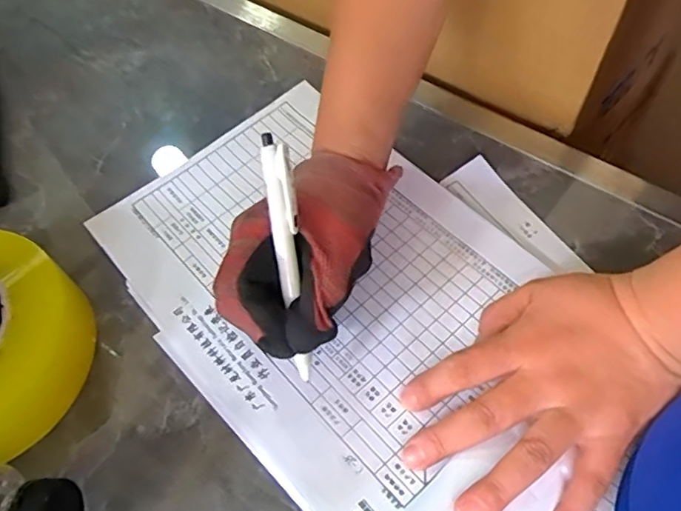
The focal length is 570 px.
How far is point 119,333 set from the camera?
365 mm

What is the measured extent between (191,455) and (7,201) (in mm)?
247

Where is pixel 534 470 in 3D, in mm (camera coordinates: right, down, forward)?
(93, 103, 273)

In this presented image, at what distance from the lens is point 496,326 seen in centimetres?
32.2

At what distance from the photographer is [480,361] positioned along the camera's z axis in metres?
0.29

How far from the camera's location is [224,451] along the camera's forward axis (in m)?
0.32

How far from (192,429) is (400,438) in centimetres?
12.0

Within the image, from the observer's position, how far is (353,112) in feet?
1.11

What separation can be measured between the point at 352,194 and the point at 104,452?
204 mm

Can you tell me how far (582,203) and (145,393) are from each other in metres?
0.31

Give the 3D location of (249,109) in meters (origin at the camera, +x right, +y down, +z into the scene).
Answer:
(-0.073, -0.115, 0.454)

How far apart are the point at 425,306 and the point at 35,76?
0.41 m

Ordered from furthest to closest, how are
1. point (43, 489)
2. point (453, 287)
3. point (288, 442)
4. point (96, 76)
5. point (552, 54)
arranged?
point (96, 76), point (552, 54), point (453, 287), point (288, 442), point (43, 489)

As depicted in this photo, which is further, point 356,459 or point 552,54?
point 552,54

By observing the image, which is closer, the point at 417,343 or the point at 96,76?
the point at 417,343

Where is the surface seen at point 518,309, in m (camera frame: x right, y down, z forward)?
(0.100, 0.031, 0.321)

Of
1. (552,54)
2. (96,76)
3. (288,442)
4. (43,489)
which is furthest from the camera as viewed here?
(96,76)

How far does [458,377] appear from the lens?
29.5cm

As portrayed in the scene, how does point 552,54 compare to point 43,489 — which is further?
point 552,54

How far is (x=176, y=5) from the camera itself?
538 millimetres

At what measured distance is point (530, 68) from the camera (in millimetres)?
430

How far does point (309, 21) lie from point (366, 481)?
1.610 feet

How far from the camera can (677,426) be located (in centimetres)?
29.0
